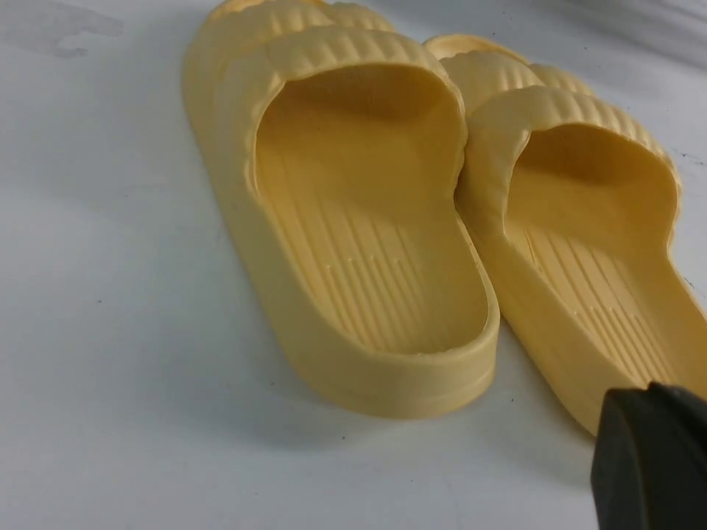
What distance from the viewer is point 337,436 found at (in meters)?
0.211

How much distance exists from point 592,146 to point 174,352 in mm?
192

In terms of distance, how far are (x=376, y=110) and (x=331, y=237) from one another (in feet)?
0.242

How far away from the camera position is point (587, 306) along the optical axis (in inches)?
10.46

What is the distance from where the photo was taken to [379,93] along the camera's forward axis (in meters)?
0.282

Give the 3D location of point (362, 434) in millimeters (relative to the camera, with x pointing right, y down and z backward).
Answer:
(3, 55, -214)

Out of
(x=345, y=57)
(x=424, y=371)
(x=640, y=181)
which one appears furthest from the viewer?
(x=640, y=181)

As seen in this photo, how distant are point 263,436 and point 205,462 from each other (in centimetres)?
1.9

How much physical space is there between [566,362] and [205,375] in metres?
0.124

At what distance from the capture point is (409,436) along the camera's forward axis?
218mm

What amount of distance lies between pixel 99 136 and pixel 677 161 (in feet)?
1.060

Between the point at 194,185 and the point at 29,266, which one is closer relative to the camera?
the point at 29,266

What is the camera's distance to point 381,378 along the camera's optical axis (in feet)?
0.648

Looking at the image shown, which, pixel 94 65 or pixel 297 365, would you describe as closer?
pixel 297 365

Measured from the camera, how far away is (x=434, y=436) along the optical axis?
8.70 inches

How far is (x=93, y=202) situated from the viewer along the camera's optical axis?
0.248m

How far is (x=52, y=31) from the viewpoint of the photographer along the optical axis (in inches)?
12.06

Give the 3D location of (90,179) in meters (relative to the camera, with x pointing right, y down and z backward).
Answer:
(-0.098, -0.032, -0.254)

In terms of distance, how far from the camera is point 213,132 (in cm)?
25.7

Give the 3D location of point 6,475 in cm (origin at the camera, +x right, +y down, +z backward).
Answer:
(-9.1, 5.5, -17.9)

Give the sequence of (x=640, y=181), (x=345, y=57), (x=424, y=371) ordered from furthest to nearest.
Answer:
(x=640, y=181) > (x=345, y=57) > (x=424, y=371)

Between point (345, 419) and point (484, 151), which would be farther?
point (484, 151)

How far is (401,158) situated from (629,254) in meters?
0.112
